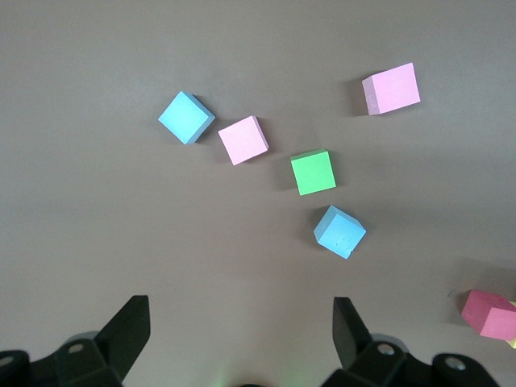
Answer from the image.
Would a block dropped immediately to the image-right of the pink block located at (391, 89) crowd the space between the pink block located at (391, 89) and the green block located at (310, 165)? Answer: no
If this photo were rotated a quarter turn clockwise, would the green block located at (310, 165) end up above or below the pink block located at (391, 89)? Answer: above
